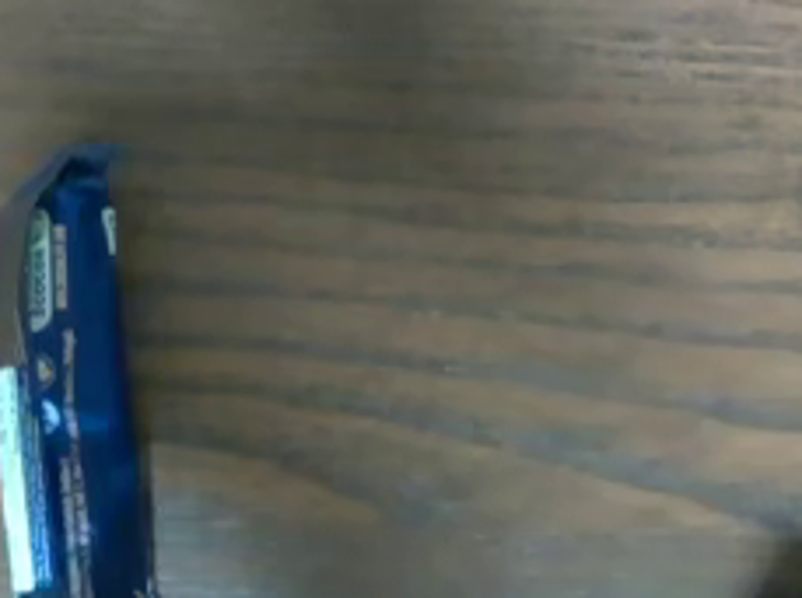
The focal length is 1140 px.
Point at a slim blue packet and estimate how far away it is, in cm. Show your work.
Location: (75, 498)
Edge pixels: (6, 506), (149, 492)
Apparent size = sqrt((149 - 6)^2 + (506 - 492)^2) = 144 px
Physical size: about 2.8 cm
Distance from the camera = focal length * physical size / apparent size = 1140 * 2.8 / 144 = 22.2 cm
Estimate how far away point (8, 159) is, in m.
0.26
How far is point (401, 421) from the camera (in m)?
0.24
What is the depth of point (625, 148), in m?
0.25
